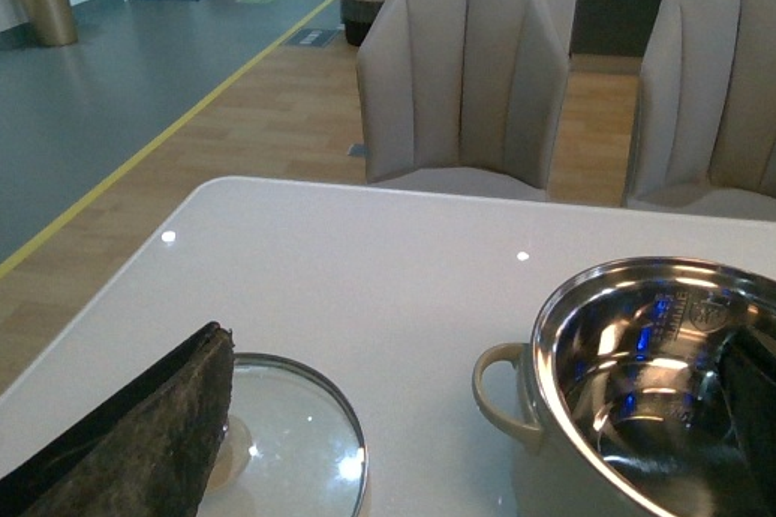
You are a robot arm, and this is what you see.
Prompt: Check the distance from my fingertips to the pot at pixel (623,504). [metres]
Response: 0.258

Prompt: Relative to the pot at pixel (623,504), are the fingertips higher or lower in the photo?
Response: higher

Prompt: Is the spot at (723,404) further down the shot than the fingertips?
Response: yes

